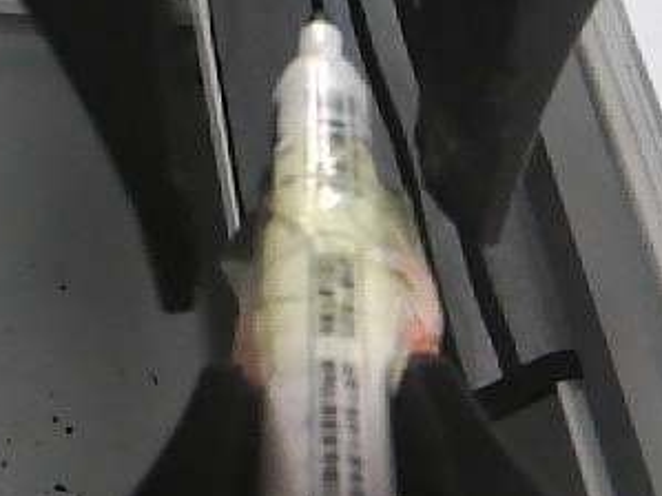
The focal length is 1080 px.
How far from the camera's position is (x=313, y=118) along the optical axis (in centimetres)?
14.6

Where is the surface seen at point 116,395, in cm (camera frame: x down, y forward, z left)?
(14.4, 108.6, 21.1)

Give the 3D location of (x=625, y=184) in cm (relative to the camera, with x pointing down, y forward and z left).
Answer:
(-2.1, 35.3, -9.6)

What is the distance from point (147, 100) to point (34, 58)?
1126 millimetres

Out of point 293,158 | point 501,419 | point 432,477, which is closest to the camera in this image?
point 432,477

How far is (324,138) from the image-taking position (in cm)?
14.2

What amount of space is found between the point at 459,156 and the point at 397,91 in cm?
39.1

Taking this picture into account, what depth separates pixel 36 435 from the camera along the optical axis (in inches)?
40.94

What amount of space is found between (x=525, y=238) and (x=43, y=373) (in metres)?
0.71

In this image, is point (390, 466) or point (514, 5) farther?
point (514, 5)

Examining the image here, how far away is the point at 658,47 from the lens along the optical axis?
0.36m

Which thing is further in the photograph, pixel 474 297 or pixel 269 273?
pixel 474 297

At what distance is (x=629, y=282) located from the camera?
36.4 centimetres

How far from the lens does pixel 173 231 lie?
13.8 centimetres

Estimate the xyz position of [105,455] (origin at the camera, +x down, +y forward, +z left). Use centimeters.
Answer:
(19.6, 105.9, 21.5)

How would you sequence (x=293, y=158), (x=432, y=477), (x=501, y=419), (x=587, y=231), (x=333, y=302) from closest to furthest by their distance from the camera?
(x=432, y=477), (x=333, y=302), (x=293, y=158), (x=587, y=231), (x=501, y=419)

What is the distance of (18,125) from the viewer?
1156 mm

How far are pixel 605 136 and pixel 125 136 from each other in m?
0.26

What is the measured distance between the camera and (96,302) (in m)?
1.11

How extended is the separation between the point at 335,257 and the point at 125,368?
3.297 feet

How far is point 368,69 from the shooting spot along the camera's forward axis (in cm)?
56.0

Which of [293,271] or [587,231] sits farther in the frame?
[587,231]
